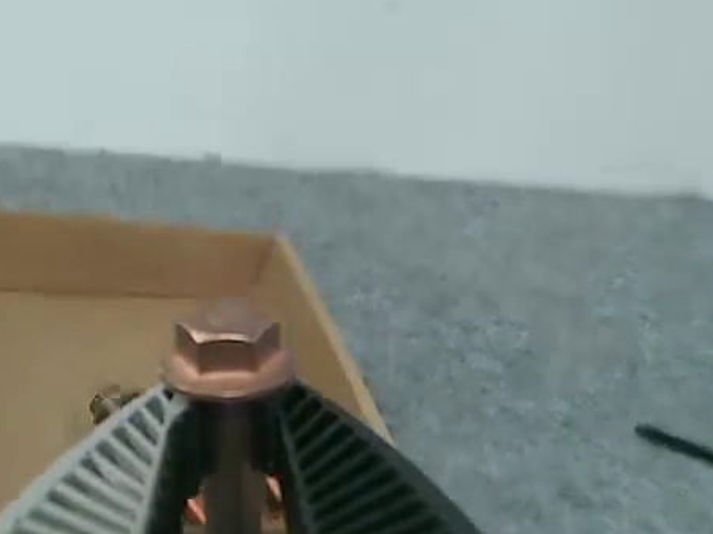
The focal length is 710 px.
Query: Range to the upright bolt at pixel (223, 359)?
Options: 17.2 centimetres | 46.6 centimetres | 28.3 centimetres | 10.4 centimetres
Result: 10.4 centimetres
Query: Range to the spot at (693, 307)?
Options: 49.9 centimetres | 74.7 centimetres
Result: 49.9 centimetres
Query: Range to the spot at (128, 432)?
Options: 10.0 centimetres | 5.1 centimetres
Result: 10.0 centimetres
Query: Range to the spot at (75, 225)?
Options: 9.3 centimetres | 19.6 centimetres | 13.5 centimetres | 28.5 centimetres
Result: 28.5 centimetres
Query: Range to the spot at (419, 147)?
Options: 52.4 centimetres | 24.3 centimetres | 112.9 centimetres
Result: 52.4 centimetres
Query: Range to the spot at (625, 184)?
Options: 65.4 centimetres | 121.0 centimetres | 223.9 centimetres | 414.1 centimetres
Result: 65.4 centimetres
